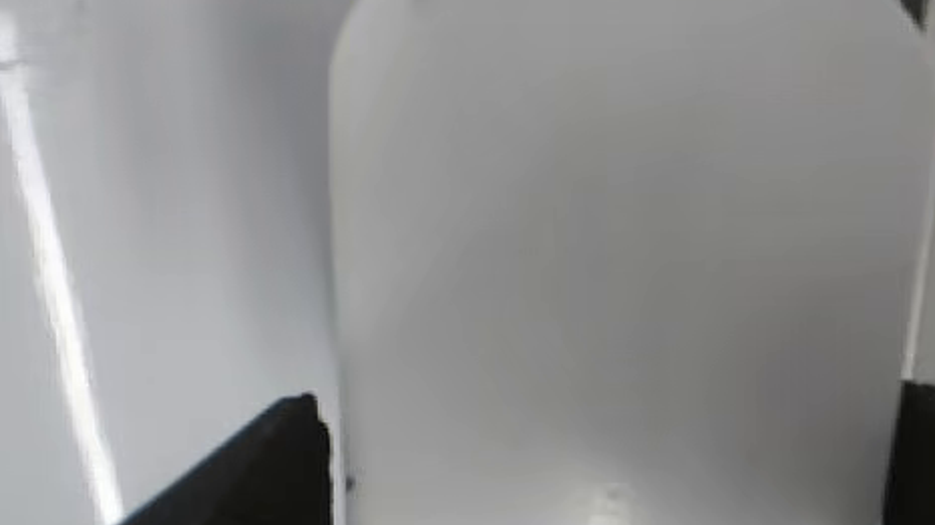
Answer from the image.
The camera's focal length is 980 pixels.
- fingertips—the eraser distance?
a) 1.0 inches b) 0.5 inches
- a
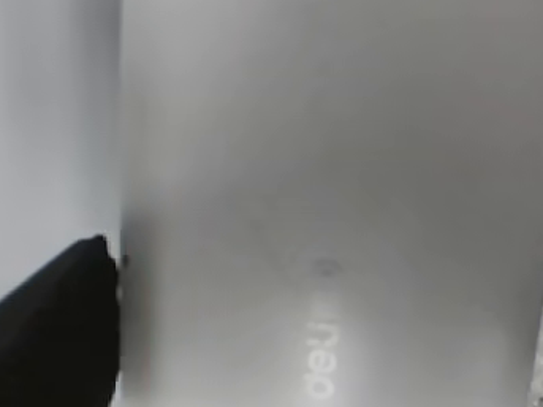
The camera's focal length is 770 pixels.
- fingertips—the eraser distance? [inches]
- 0.7 inches.
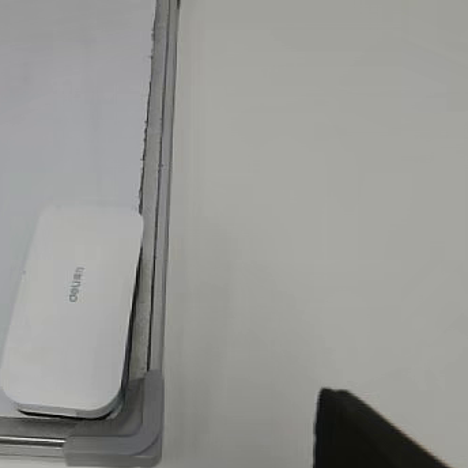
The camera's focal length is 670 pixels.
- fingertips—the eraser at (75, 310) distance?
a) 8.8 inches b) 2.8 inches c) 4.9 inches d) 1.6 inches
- a
